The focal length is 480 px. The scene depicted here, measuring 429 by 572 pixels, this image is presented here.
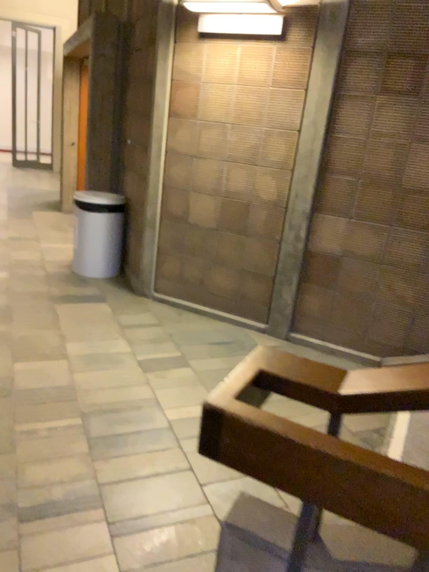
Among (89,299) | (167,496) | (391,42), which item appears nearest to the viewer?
(167,496)

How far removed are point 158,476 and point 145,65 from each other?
10.8 feet

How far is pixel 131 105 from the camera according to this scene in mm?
4418

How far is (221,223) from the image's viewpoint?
3.57 metres

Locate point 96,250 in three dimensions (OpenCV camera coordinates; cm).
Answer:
(-105, -26, 429)

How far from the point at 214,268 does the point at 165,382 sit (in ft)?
3.87

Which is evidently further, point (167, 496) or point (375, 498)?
point (167, 496)

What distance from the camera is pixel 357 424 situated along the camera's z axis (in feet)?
8.27

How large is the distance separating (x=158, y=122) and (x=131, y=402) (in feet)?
6.93

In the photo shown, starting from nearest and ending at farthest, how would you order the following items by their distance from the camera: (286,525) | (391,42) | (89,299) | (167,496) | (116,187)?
(286,525), (167,496), (391,42), (89,299), (116,187)

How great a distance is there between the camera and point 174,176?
12.0 feet

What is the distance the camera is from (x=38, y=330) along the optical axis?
3201 mm

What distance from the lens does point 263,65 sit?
3176 millimetres

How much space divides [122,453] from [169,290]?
1926 mm

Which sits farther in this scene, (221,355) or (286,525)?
(221,355)

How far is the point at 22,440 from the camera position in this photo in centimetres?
212

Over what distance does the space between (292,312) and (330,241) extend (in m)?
0.59

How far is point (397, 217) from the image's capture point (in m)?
3.00

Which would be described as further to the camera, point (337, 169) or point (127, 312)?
point (127, 312)

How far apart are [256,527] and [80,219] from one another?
11.6ft

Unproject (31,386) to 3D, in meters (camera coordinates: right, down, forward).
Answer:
(-0.97, 0.57, 2.55)

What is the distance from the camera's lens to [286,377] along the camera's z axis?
101 centimetres

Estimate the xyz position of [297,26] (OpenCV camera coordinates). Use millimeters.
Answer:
(527, -1596, 3023)
